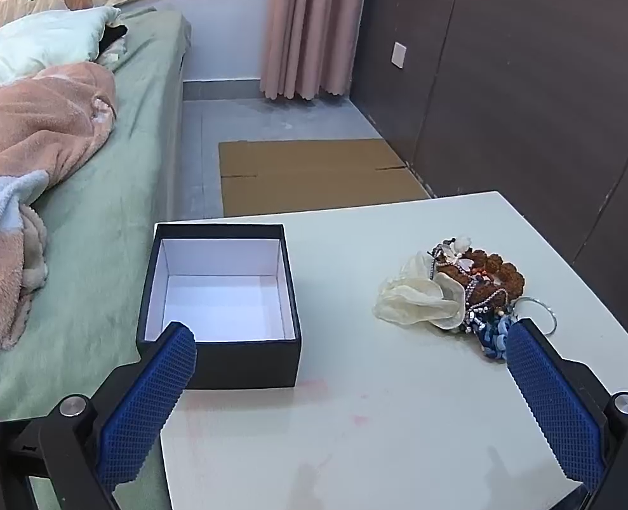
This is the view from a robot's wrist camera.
Q: Along the viewing direction, how far away is pixel (501, 155)? Answer in cm. Number only.
A: 93.8
Q: Please verify whether the lens is less than 27 centimeters from pixel (528, 224). Reply YES or NO.
A: NO
Q: Please tell me the depth of pixel (535, 113) as seen from the camera. Answer in cm. Number only.
A: 79.0
Q: From the viewpoint of this shot, is pixel (601, 266) under 40 centimeters away? Reply YES or NO.
A: NO
Q: From where this photo was taken, how far away is pixel (340, 491)? Answer in cm. Number only.
A: 22.1
Q: From the camera's point of view, is pixel (300, 446) more than 10 centimeters away? Reply YES or NO.
A: YES
Q: What is the true 3D distance from pixel (535, 113) to pixel (178, 449)? Answer in cm. Number only.
A: 96.2
